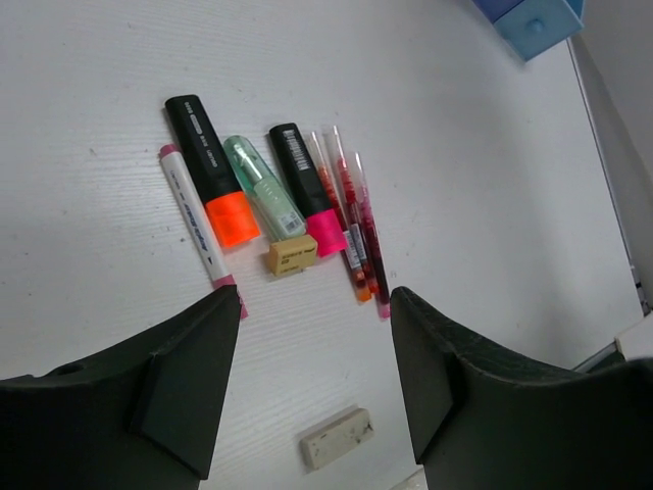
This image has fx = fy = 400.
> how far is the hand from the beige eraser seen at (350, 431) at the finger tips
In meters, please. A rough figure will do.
~0.18 m.
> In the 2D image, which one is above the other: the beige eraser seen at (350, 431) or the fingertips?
The fingertips.
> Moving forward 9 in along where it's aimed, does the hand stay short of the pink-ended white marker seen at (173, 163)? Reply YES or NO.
NO.
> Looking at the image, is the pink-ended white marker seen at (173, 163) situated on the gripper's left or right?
Left.
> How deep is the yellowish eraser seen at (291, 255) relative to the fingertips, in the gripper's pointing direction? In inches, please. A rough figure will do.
~4 in.
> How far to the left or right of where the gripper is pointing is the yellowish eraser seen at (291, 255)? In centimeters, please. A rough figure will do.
Left: 2 cm.
